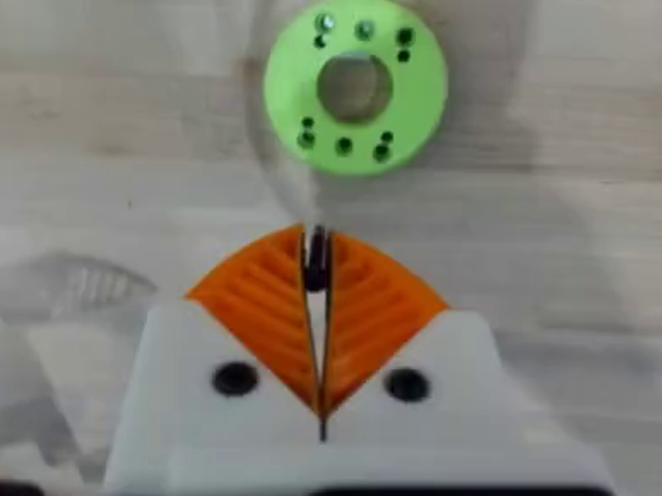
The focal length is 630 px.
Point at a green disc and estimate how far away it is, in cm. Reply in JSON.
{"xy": [356, 26], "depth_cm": 29.7}
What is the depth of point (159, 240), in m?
0.36
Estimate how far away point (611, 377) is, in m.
0.36
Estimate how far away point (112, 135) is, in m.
0.35
